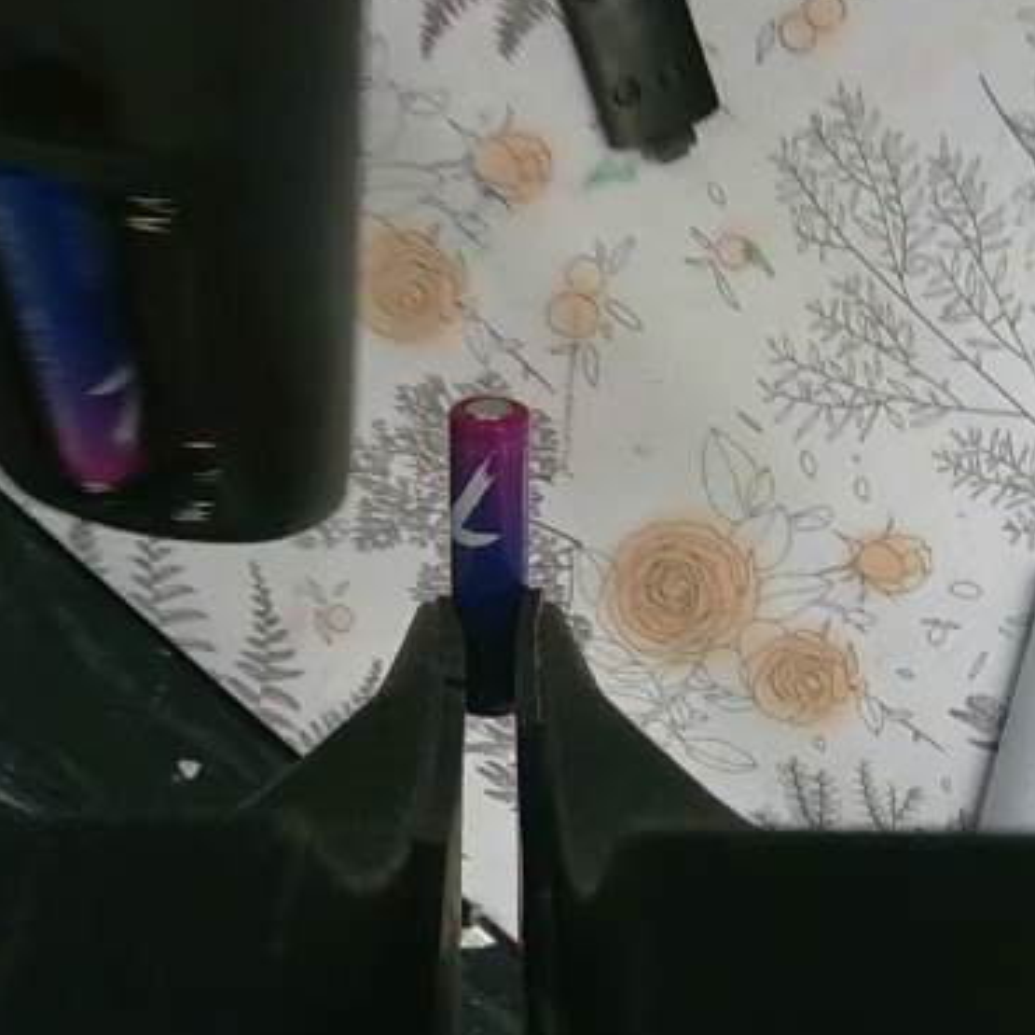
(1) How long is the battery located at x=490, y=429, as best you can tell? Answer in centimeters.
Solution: Approximately 3.9 cm
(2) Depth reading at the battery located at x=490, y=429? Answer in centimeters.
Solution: Approximately 12.8 cm
